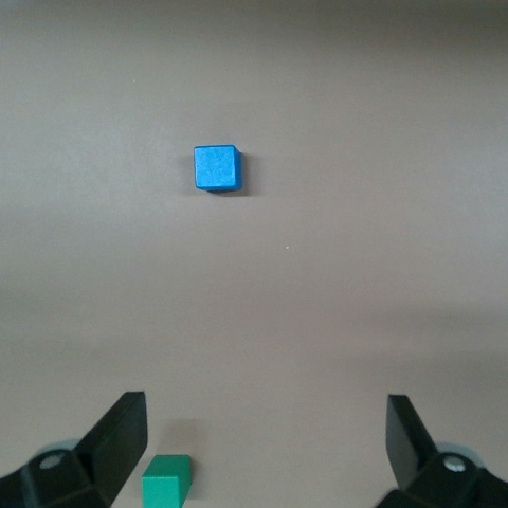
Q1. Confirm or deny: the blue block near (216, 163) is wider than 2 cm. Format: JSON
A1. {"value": true}

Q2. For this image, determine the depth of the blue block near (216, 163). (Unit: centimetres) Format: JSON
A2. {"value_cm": 48.3}

